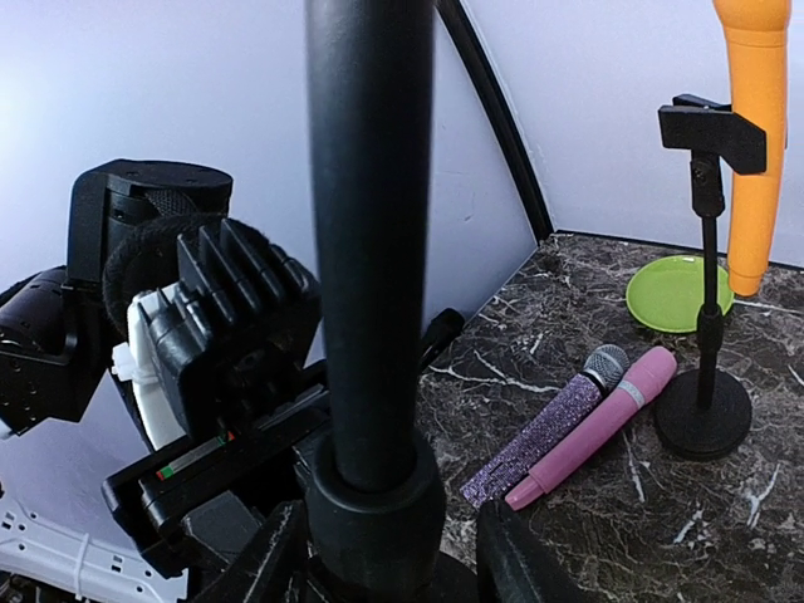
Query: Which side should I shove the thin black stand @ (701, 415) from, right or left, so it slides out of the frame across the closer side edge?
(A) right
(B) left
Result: (B)
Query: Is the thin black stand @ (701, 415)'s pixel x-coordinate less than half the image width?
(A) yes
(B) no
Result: (B)
